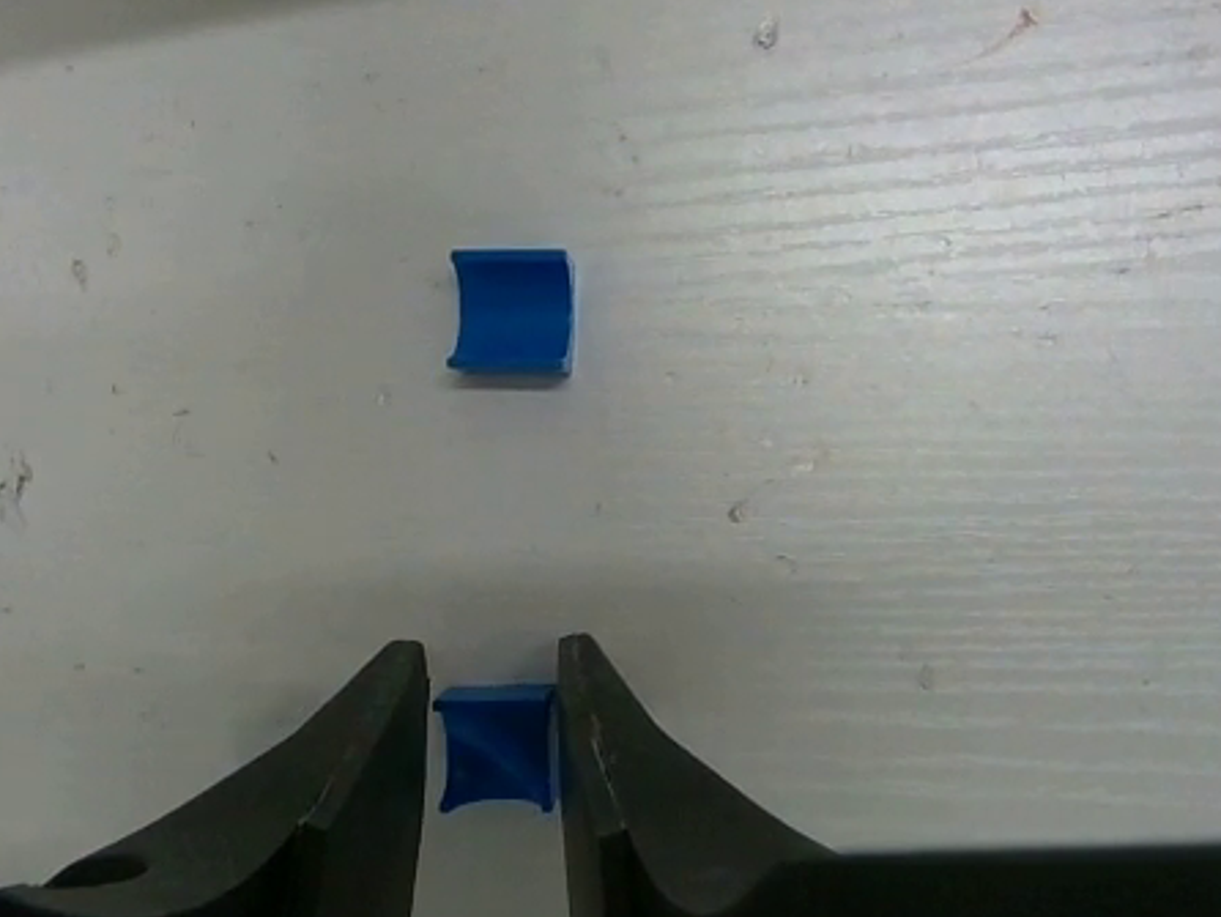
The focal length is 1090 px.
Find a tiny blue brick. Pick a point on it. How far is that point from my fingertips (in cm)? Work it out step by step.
Where the fingertips would meet: pixel (490, 662), depth ~ 14.9 cm
Tiny blue brick: pixel (496, 726), depth ~ 15.2 cm
Forward = object depth - fingertip depth = 15.2 - 14.9 = 0.3 cm
Right of the fingertips ~ 0.1 cm
Down from the fingertips ~ 0.9 cm
Straight-line distance = sqrt(forward**2 + right**2 + down**2) = sqrt(0.3**2 + 0.1**2 + 0.9**2) = 1.0 cm
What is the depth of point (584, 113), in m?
0.149
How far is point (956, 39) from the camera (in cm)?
14.0
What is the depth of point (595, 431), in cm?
15.1
